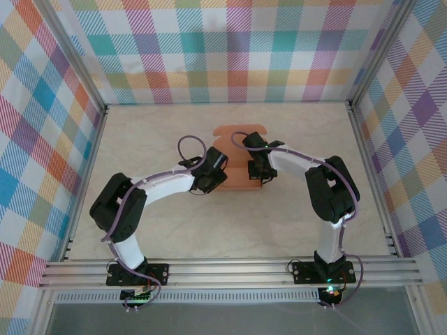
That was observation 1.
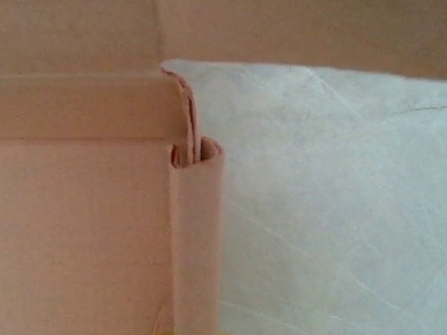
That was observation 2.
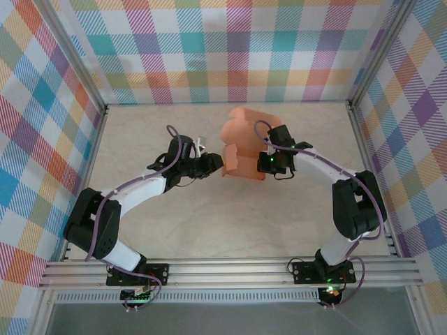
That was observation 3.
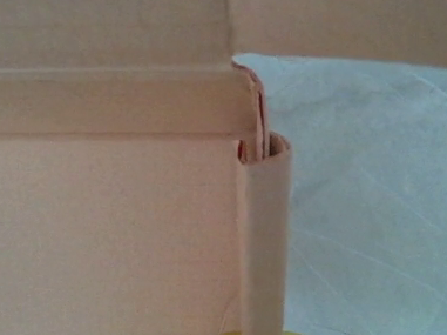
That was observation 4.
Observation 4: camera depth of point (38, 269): 104 mm
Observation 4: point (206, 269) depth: 98 mm
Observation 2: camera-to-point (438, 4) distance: 103 mm
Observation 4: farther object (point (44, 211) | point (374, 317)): point (374, 317)
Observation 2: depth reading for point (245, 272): 110 mm
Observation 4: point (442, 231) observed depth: 142 mm
